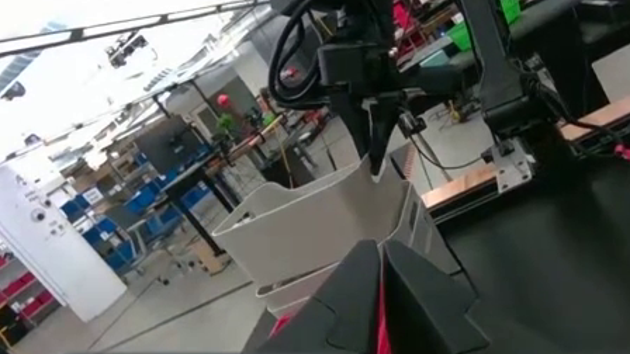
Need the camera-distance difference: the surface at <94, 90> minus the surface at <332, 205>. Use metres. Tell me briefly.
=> Around 4.4m deeper.
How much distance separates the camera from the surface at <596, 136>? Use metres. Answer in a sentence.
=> I'd estimate 0.6m.
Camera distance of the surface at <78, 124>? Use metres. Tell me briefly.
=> Close to 4.9m.
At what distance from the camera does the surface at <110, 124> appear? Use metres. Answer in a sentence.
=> It's about 5.0m away.
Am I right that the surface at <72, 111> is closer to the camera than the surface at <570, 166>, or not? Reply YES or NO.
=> NO.
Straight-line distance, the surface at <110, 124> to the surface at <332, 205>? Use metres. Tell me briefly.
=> Around 5.0m, point to point.
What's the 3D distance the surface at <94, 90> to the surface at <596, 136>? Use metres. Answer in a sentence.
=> It's about 5.1m.
